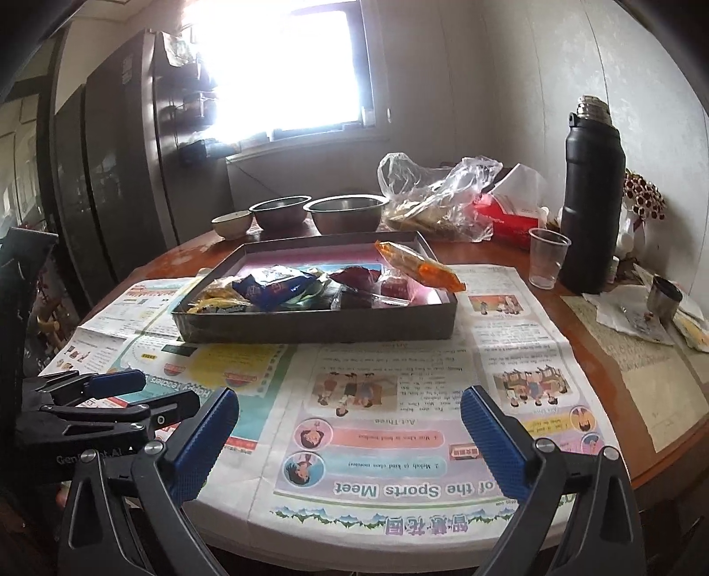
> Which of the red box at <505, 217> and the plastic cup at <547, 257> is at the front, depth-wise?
the plastic cup
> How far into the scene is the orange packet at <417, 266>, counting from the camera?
roughly 23.1 centimeters
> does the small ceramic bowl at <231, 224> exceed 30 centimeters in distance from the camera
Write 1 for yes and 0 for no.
1
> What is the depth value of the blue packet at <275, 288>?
roughly 25.8 centimeters
